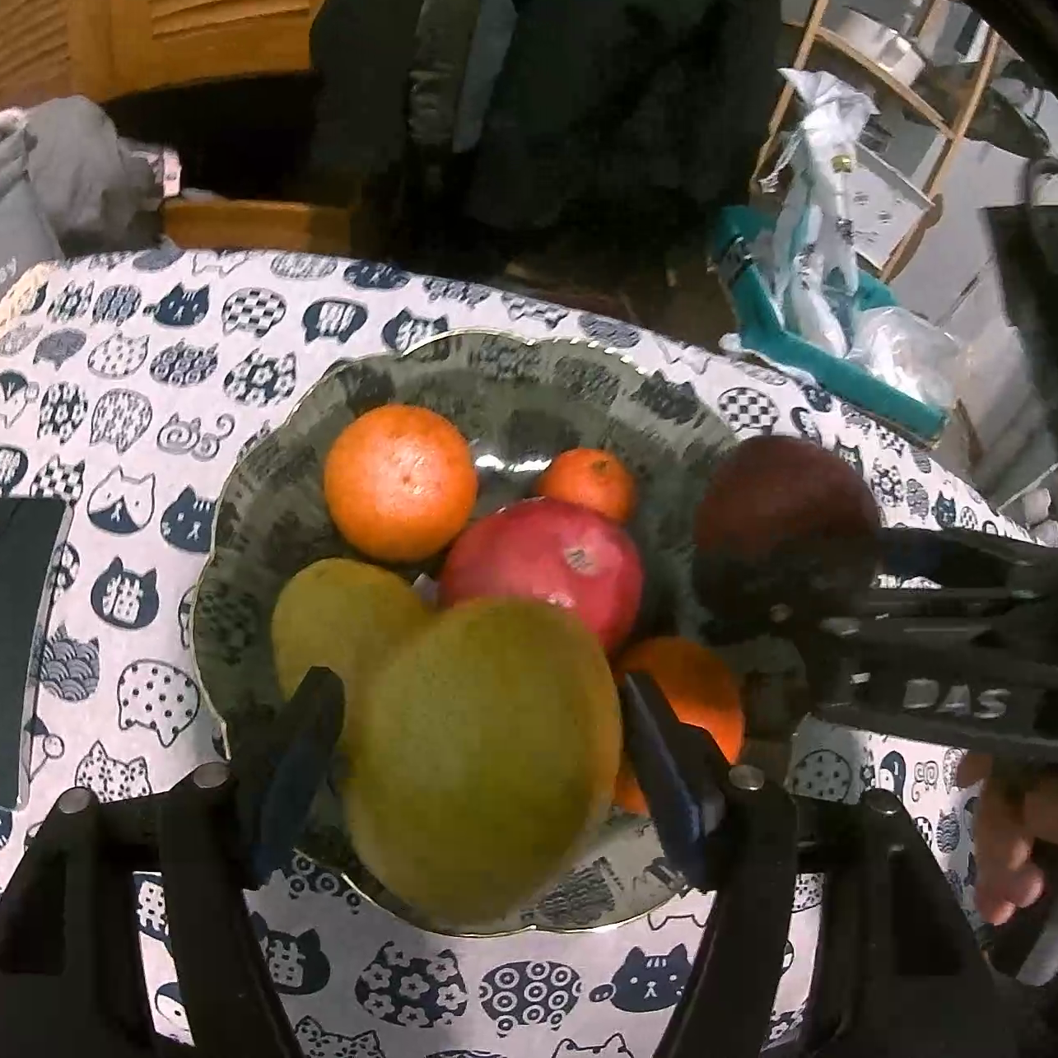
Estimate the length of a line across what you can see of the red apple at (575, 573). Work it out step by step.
Actual size ≈ 6.6 cm
Edges: (456, 541), (640, 591)
Size in the image = sqrt((640 - 456)^2 + (591 - 541)^2) = 191 px
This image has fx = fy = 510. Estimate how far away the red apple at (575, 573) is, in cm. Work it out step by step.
Depth = focal length * actual size / size in the image = 510 * 6.6 / 191 = 17.6 cm
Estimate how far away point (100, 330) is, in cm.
23.5
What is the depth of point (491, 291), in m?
0.282
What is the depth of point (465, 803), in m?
0.074
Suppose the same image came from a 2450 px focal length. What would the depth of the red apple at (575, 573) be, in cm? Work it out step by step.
Depth = focal length * actual size / size in the image = 2450 * 6.6 / 191 = 84.7 cm
